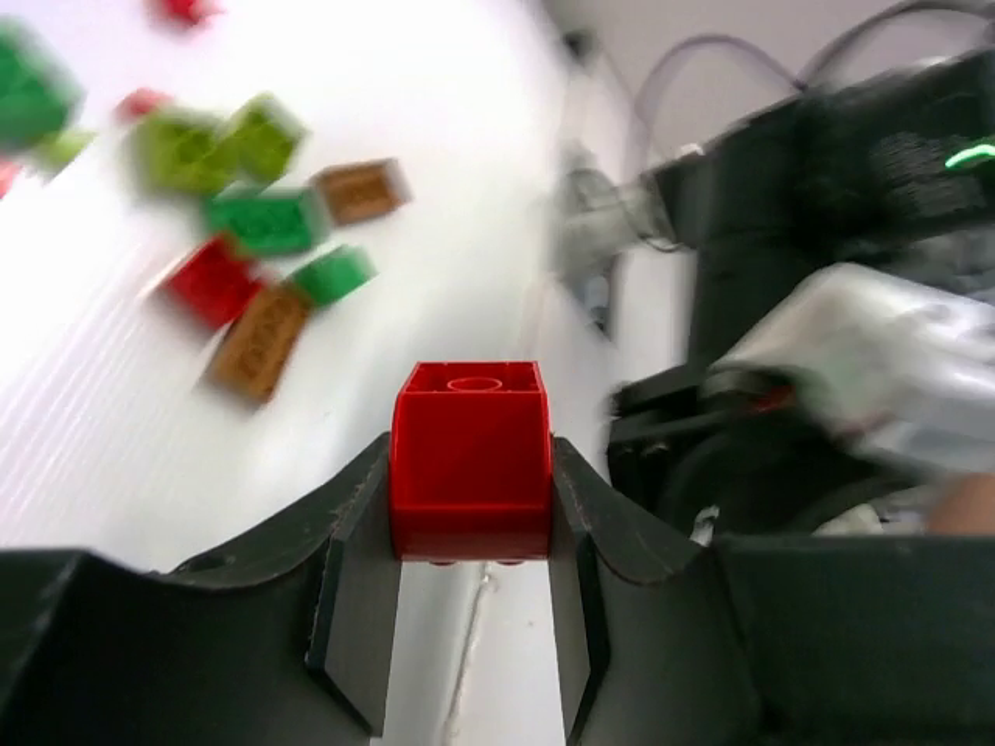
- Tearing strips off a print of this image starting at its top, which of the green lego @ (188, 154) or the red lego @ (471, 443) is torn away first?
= the green lego
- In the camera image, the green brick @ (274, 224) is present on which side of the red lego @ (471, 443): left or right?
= left
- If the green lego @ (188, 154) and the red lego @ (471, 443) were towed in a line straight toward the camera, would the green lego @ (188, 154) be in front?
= no
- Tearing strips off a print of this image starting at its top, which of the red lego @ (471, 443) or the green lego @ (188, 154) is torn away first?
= the green lego
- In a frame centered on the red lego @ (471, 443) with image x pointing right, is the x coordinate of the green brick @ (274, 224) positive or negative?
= negative
